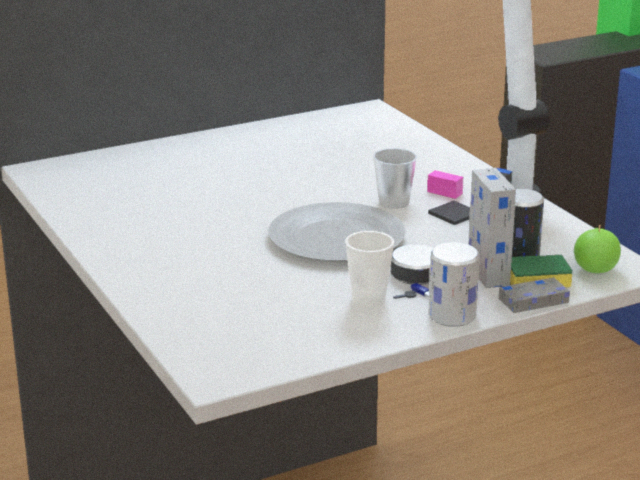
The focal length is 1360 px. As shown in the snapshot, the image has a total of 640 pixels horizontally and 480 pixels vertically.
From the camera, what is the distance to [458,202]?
246.4 centimetres

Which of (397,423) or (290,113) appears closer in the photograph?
(290,113)

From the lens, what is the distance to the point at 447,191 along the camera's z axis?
8.204 feet

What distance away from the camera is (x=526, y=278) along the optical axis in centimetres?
216.0

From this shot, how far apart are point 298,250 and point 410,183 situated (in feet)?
0.948

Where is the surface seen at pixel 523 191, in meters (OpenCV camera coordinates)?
(0.333, -0.079, 2.222)

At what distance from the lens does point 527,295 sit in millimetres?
2107

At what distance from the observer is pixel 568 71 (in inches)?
156.34

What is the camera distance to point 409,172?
2.428 meters

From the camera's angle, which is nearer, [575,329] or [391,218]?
[391,218]

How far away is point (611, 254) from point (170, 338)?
720 millimetres

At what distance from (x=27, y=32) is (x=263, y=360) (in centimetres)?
94.3

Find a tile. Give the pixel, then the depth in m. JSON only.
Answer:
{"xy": [451, 212], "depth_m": 2.424}

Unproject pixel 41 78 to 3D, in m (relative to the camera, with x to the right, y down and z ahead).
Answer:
(-0.535, -0.310, 2.610)

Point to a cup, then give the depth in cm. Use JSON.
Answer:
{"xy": [394, 176], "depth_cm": 242.2}

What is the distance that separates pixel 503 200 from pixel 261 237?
1.497ft

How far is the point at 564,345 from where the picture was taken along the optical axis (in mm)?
3835

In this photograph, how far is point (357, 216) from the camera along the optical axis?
94.80 inches

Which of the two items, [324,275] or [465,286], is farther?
[324,275]
